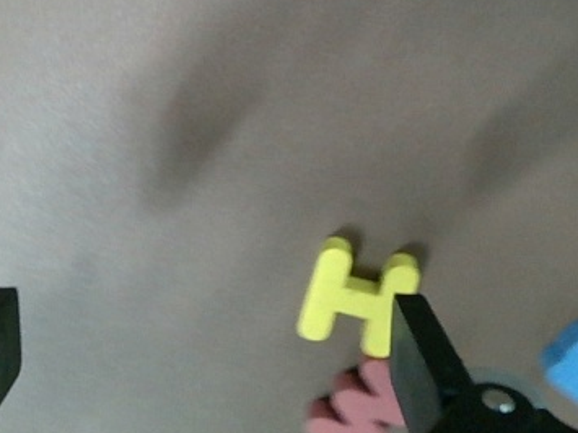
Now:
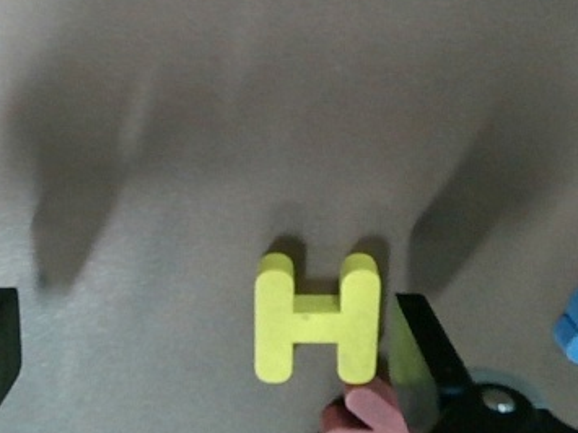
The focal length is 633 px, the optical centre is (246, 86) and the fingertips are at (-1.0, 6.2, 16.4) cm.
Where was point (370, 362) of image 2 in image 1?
[392, 341]
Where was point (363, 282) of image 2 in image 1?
[404, 276]
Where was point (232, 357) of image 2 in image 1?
[281, 312]
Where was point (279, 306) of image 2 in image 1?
[333, 280]
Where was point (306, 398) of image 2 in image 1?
[330, 360]
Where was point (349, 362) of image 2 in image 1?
[376, 337]
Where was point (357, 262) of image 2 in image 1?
[402, 260]
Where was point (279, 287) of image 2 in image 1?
[337, 264]
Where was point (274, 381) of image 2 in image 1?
[311, 339]
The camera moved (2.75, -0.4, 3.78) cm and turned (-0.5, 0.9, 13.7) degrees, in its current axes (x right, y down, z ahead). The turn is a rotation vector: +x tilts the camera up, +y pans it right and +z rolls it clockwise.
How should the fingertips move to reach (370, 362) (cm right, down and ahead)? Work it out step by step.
In image 1: (392, 341)
Lens distortion: small
Corrected for the turn = (392, 341) rotated by (0.5, -0.9, -13.7) degrees = (436, 293)
Disparity in y = 293 - 362 = -69 px
Pixels from centre = 293 - 86 = 207 px
Depth = (focal length · move down - pixels from centre · move ahead) / disparity = (633 · (-0.4) - 207 · 3.78) / (-69) = (-253.2 - 782.46) / (-69) = -1035.66 / (-69) = 15.0 cm
Right of the camera = (x - centre x) · depth / focal length = (370 - 246) · 15.0 / 633 = 2.9 cm
Down from the camera = (y - centre y) · depth / focal length = (362 - 86) · 15.0 / 633 = 6.5 cm
From the fingertips = (right, down, depth) - fingertips = (2.9, 6.5, 15.0) - (-1.0, 6.2, 16.4) = (3.9, 0.3, -1.4) cm
Would closing now pinch that exact spot? maybe
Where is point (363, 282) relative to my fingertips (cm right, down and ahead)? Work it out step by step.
In image 1: (404, 276)
Lens distortion: small
Corrected for the turn = (404, 276) rotated by (0.5, -0.9, -13.7) degrees = (433, 228)
Disparity in x = 433 - 363 = 70 px
Pixels from centre = 433 - 246 = 187 px
Depth = (focal length · move right - pixels from centre · move ahead) / disparity = (633 · 2.75 - 187 · 3.78) / 70 = (1740.75 - 706.86) / 70 = 1033.89 / 70 = 14.8 cm
Right of the camera = (x - centre x) · depth / focal length = (363 - 246) · 14.8 / 633 = 2.7 cm
Down from the camera = (y - centre y) · depth / focal length = (282 - 86) · 14.8 / 633 = 4.6 cm
From the fingertips = (right, down, depth) - fingertips = (2.7, 4.6, 14.8) - (-1.0, 6.2, 16.4) = (3.7, -1.6, -1.6) cm
Would closing now pinch that exact spot? maybe
